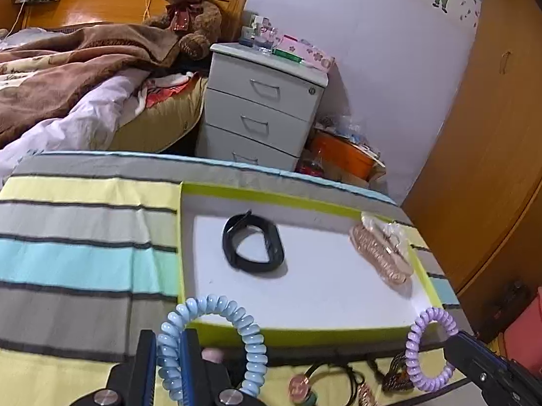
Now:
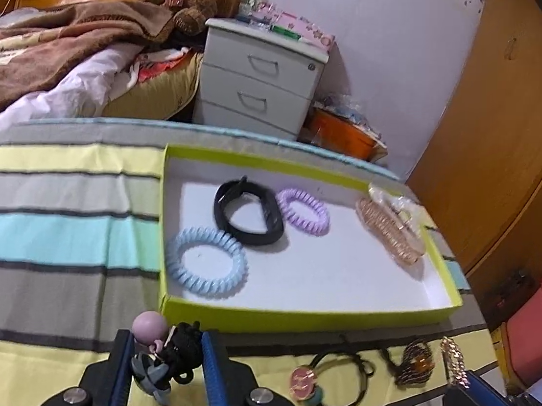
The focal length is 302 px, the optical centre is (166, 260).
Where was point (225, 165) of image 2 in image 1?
[233, 199]
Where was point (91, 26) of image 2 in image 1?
[100, 50]
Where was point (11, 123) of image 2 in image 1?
[29, 150]
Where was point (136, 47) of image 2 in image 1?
[143, 72]
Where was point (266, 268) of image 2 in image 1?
[269, 292]
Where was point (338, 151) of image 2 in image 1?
[337, 175]
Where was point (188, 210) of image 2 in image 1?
[200, 240]
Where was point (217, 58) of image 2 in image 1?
[221, 83]
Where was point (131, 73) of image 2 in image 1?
[139, 98]
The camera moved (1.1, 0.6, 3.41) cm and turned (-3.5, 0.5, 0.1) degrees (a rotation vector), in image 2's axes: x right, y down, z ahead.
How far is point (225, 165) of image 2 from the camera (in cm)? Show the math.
Same point in image 1: (233, 199)
Lens distortion: too large to triangulate
Depth ≈ 25.1 cm
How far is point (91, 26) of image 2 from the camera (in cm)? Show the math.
Same point in image 1: (100, 50)
Lens distortion: too large to triangulate
Depth ≈ 71.6 cm
